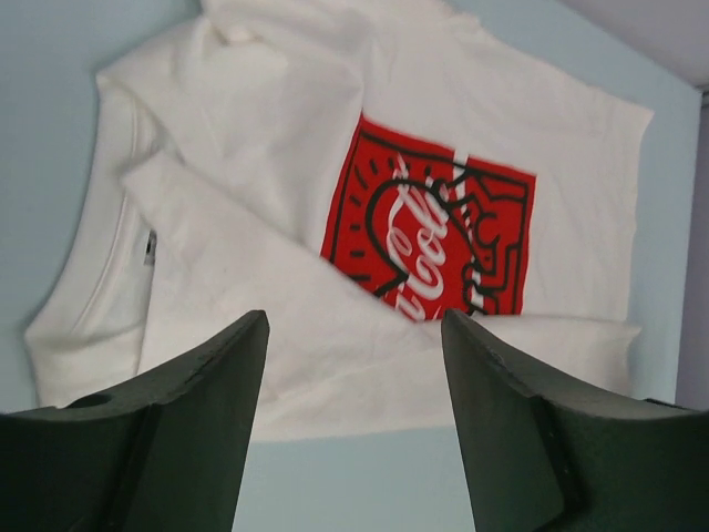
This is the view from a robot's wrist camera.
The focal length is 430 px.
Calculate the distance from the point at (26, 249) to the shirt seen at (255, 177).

That's roughly 14.0 centimetres.

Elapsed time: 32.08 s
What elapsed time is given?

32.08 s

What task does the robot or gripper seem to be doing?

It seems to be handling or folding a piece of clothing.

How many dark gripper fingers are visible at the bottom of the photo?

Two

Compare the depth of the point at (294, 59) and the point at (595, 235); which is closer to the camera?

The point at (294, 59) is closest.

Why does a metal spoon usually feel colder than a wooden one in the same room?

Metal conducts heat away from your hand faster than wood does.

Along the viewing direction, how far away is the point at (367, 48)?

About 34.4 centimetres from the camera.

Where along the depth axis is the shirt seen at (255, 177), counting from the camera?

It's about 30.2 centimetres away.

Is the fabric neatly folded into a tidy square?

No, it isn't

